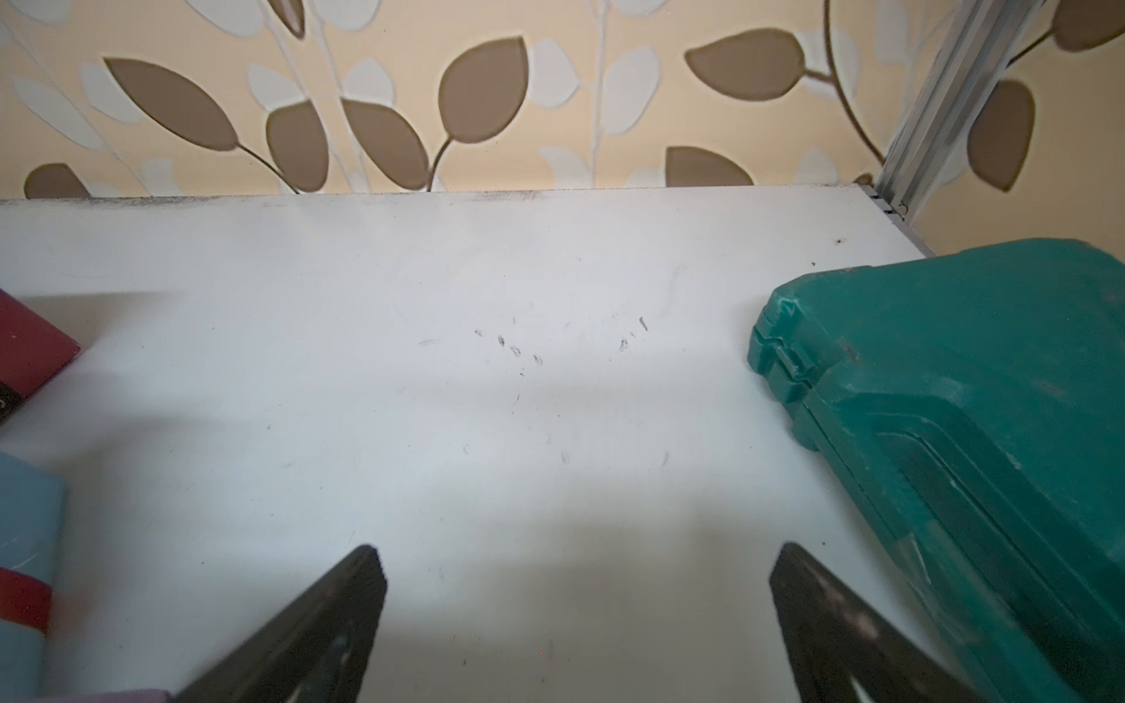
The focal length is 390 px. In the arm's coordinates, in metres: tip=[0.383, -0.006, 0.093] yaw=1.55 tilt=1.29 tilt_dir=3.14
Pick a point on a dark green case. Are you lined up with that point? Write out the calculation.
Dark green case: pixel (974, 396)
Spot straight below the gripper: (584, 658)
Offset right in the image ≈ 0.163 m
Offset up in the image ≈ 0.071 m
Image right, in the arm's axes = (cos(yaw), sin(yaw)) = (cos(1.55), sin(1.55)) = (0.021, 1.000)
Image up, in the arm's axes = (-sin(yaw), cos(yaw)) = (-1.000, 0.021)
Move = offset right × image right + offset up × image up = 0.163 × (0.021, 1.000) + 0.071 × (-1.000, 0.021) = (-0.068, 0.164) m
Target = tip + move = (0.383, -0.006) + (-0.068, 0.164) = (0.315, 0.158) m
Distance to move = √((-0.068)² + 0.164²) = 0.178 m
Lined up (within 0.02 m)? 0.178 ≥ 0.02, so no
